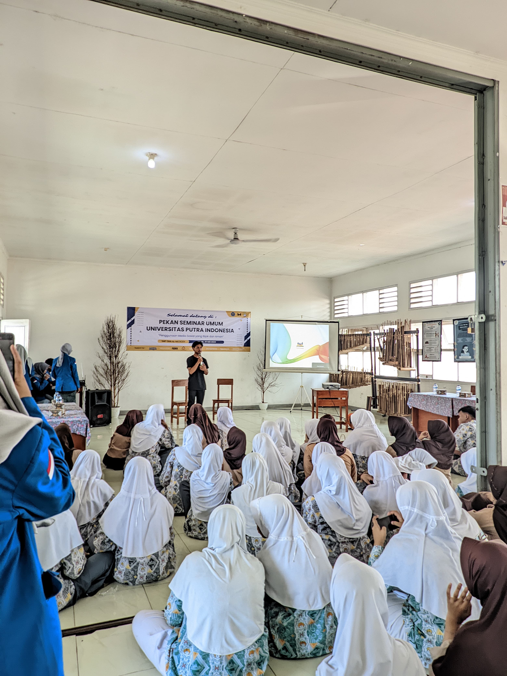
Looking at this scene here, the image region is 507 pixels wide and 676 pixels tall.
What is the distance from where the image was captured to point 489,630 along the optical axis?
1.31m

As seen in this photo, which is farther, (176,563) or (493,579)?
(176,563)

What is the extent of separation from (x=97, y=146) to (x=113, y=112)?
707 millimetres

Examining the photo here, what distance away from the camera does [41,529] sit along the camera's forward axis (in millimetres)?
2465

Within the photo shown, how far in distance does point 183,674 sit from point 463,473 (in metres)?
4.63

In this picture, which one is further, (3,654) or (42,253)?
(42,253)

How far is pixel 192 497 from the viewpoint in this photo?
3854mm

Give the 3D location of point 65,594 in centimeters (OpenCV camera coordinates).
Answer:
(-109, 149, 265)

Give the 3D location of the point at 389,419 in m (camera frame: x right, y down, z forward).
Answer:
(1.44, 0.86, 4.84)

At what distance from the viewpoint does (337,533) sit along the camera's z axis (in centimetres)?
296

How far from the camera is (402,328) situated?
9.02m

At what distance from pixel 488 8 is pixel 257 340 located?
9.13 meters

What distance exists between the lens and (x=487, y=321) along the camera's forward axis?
2.58 metres

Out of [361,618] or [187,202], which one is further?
[187,202]

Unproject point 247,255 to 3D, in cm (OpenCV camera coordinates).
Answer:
(-11, -159, 879)

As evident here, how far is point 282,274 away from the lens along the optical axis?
1123 cm

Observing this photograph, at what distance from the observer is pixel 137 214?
611 centimetres

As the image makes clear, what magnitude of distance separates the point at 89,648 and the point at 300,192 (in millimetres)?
4568

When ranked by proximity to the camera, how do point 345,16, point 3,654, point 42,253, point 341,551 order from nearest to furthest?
point 3,654, point 345,16, point 341,551, point 42,253

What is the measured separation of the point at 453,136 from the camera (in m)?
3.80

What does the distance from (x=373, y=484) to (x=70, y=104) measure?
367 centimetres

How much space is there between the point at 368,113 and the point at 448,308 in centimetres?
542

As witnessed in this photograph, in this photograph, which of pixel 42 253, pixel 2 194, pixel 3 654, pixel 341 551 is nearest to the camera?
pixel 3 654
